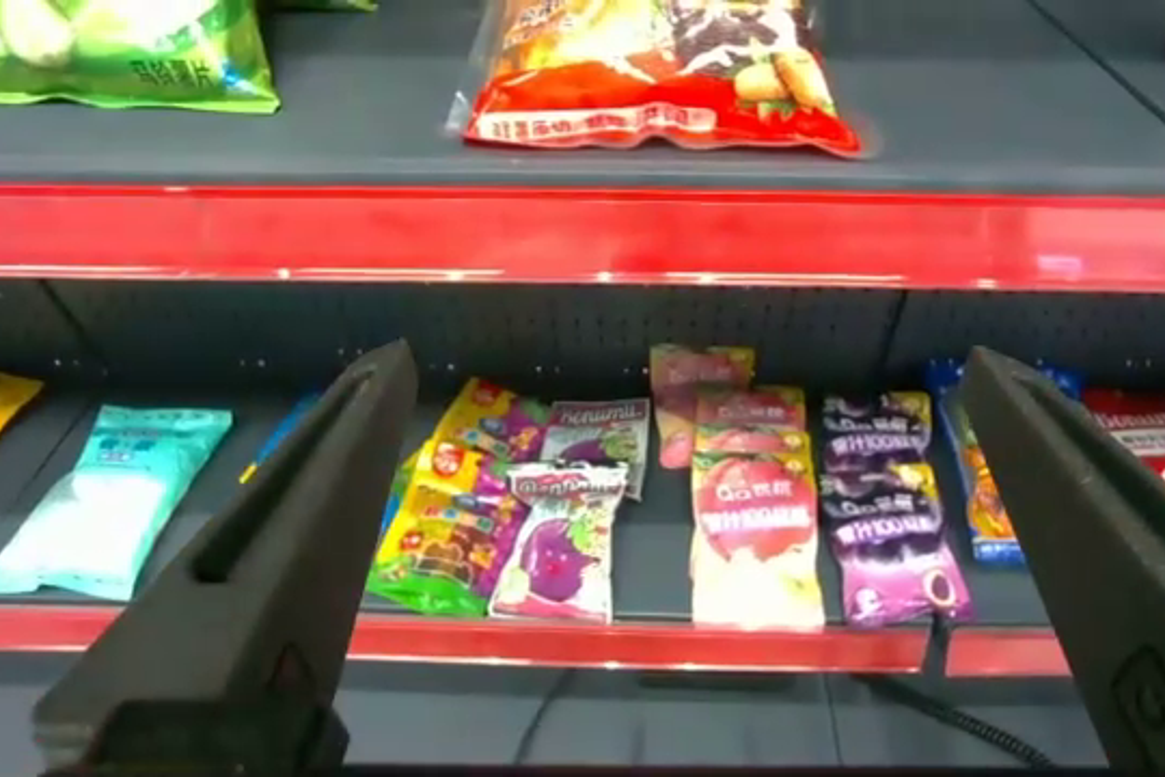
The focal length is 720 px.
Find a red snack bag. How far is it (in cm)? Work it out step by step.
Location: (665, 74)
Endpoints: (483, 69), (826, 78)
Apparent span = sqrt((826 - 483)^2 + (78 - 69)^2) = 343 px
Physical span ≈ 15.5 cm
Depth = focal length * physical span / apparent span = 720 * 15.5 / 343 = 32.5 cm
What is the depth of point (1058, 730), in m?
0.921
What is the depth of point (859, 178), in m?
0.302
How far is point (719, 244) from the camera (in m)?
0.307
